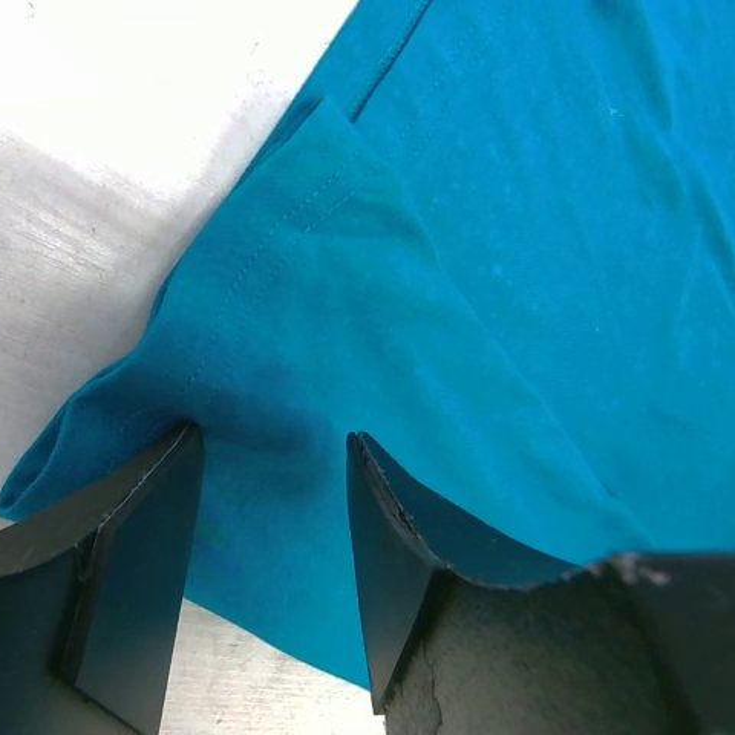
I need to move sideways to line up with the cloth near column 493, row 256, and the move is 7 centimetres to the right.
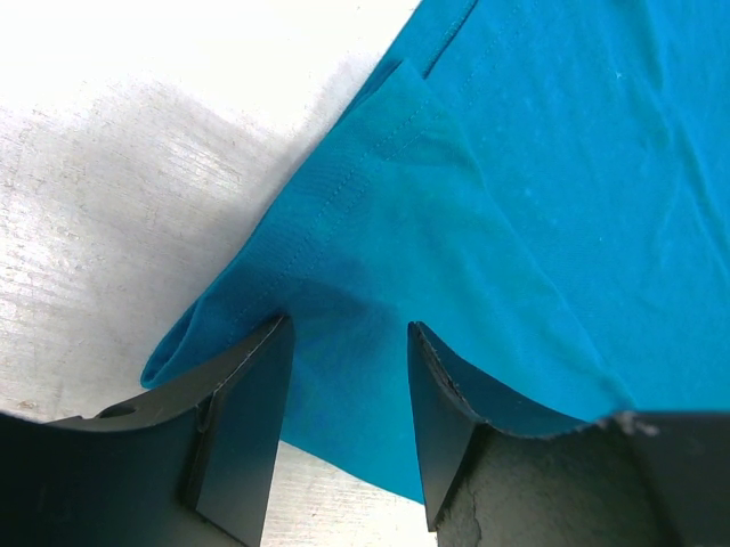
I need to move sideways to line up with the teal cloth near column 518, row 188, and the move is 7 centimetres to the right.
